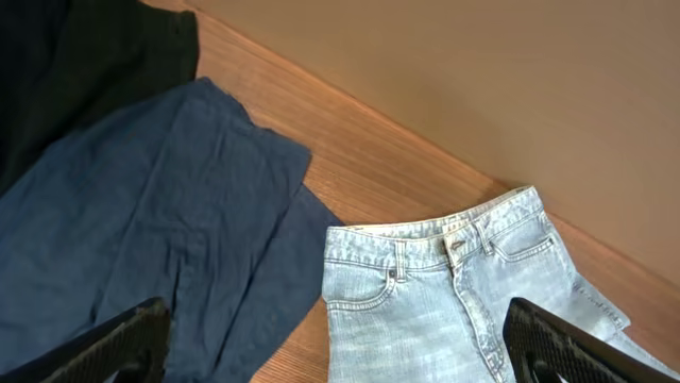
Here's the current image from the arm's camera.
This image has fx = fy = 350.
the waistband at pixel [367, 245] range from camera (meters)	0.430
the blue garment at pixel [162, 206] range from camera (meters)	0.338
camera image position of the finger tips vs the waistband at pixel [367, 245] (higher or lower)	lower
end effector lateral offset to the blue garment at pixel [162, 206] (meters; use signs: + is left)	+0.176
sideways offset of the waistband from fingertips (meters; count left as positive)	-0.032
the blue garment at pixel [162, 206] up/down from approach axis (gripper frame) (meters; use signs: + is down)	+0.089
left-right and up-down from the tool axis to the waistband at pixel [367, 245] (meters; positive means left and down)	-0.032, +0.176
